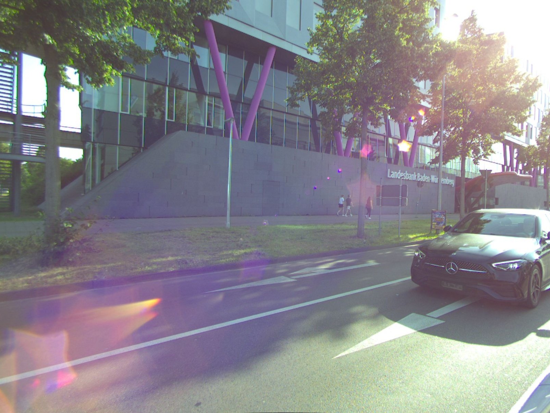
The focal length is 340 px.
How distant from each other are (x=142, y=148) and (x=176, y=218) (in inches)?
239

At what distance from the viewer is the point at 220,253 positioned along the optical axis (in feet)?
29.2

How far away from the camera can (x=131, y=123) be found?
67.6 ft

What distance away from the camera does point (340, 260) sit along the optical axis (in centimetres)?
915

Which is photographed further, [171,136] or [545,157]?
[545,157]

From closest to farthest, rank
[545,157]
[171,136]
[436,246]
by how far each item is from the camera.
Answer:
[436,246]
[171,136]
[545,157]

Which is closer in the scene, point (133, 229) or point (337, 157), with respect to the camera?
point (133, 229)

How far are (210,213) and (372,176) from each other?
1703 cm

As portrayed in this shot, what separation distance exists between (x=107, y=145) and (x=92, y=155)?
2464 mm

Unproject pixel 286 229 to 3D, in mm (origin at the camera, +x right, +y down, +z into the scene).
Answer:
(541, 987, 15550)

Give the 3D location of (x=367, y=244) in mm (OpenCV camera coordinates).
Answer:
(3147, 1252, 11459)

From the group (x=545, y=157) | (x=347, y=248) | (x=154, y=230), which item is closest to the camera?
(x=347, y=248)

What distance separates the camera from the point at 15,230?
12897 millimetres

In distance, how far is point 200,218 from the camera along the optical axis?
769 inches

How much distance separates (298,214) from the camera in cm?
2558

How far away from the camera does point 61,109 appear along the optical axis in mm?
7490

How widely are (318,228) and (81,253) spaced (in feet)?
34.0

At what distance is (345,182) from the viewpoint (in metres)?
29.3

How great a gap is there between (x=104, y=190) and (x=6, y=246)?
995cm

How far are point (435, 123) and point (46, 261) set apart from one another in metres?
19.9

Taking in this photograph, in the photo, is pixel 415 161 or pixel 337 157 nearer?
pixel 337 157

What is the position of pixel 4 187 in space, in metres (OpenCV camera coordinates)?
(-15.98, -1.11, 20.69)

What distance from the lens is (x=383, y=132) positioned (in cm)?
3441
